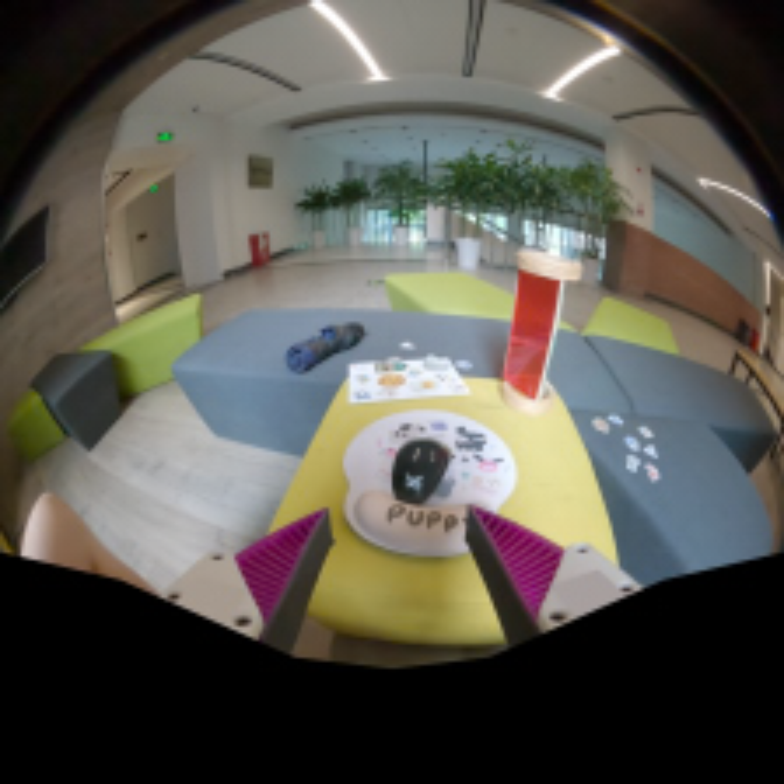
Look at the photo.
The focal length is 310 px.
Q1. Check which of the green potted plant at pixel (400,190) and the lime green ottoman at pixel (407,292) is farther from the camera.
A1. green potted plant

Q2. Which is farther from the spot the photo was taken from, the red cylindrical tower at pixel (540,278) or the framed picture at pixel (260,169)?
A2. framed picture

